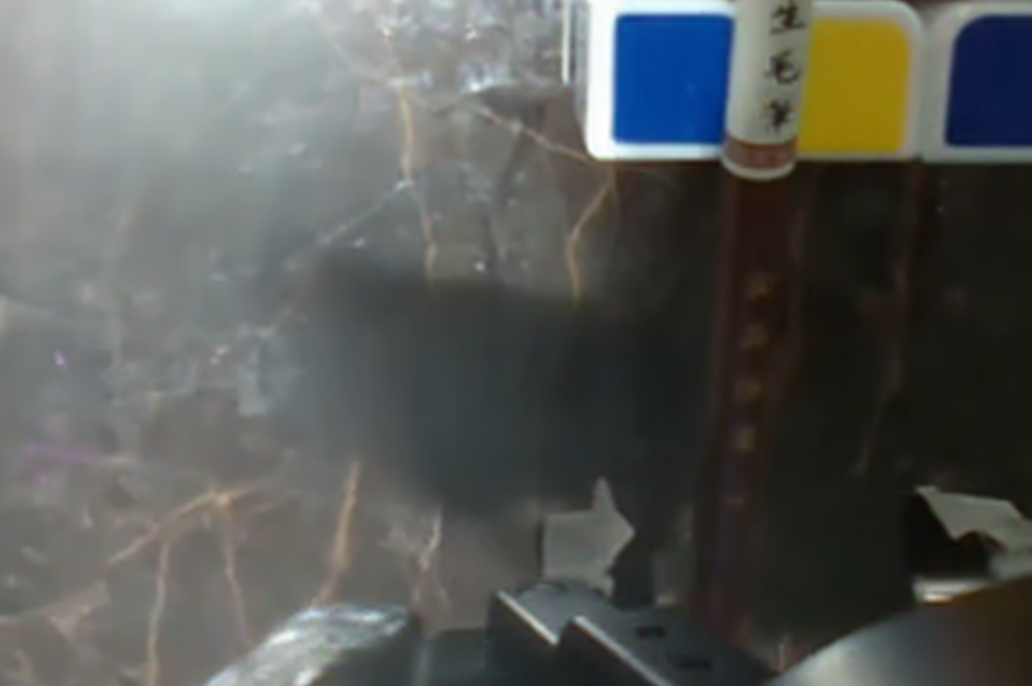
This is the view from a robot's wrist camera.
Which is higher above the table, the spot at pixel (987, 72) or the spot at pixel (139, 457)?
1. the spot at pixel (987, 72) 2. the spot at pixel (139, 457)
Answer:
1
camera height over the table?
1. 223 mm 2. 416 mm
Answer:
1
